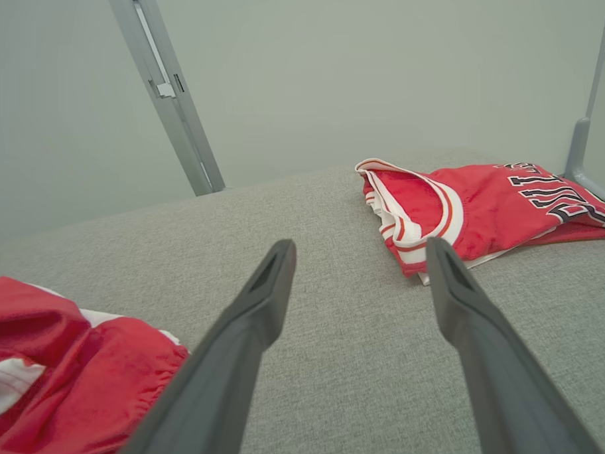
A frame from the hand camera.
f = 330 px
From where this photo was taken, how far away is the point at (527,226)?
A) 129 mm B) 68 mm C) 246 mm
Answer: C
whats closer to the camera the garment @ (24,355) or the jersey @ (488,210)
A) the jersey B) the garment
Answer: B
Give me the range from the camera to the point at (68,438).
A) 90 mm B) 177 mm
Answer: B
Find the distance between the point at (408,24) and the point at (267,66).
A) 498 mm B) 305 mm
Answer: B
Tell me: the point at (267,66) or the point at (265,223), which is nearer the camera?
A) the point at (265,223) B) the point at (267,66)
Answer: A
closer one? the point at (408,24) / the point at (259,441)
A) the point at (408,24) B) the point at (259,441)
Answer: B
